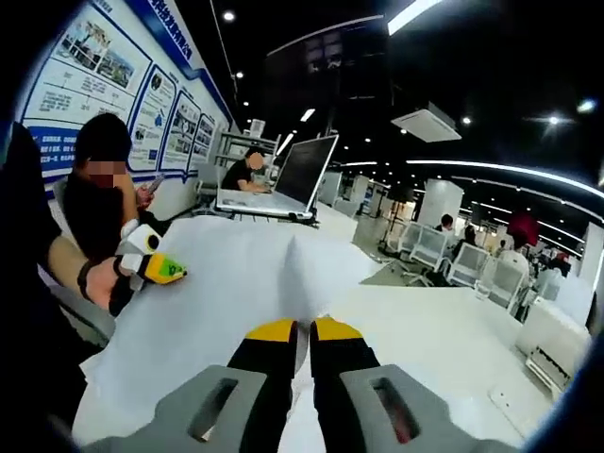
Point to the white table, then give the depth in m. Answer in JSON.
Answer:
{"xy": [444, 330], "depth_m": 0.341}

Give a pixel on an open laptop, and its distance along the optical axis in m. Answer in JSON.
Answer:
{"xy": [282, 179], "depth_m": 0.782}

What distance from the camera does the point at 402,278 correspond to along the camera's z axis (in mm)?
2845

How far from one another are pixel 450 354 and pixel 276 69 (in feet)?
3.58

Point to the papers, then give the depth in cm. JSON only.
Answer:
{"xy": [236, 282], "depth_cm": 16.6}

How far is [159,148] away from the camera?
1.78 m

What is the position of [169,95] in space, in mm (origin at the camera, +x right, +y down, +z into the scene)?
(-1516, -1526, 1492)

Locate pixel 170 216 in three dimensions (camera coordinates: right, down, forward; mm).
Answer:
(-2099, -208, 2658)

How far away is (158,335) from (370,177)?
527.5cm

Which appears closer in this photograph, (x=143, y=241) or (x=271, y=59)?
(x=143, y=241)

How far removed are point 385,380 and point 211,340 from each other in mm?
142

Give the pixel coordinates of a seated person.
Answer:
(99, 190)

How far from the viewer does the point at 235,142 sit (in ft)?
15.23

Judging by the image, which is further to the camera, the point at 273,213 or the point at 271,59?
the point at 271,59

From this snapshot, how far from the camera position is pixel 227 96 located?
3.41m

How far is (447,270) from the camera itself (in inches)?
85.10

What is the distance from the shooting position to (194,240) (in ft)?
0.71

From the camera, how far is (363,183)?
4.80 meters

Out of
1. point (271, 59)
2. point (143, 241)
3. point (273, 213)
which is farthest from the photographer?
point (271, 59)

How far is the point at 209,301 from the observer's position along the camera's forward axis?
159 millimetres

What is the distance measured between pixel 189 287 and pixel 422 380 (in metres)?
0.35
